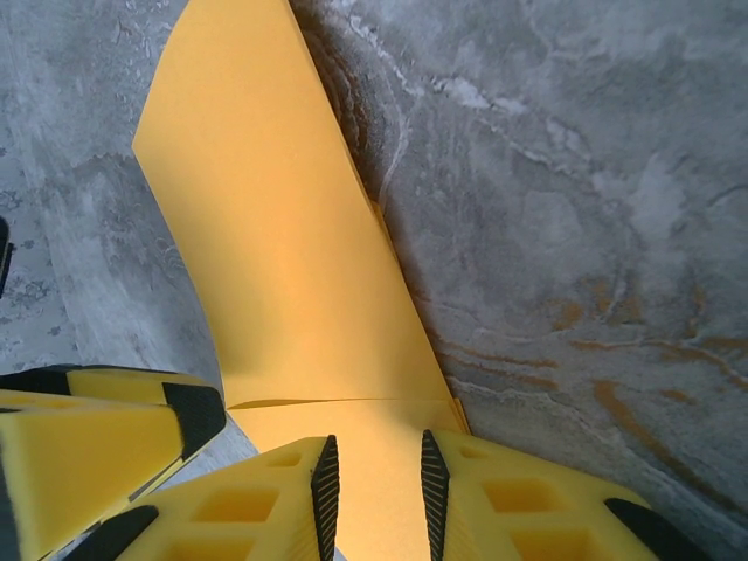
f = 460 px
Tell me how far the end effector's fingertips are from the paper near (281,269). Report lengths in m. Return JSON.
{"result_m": 0.054}
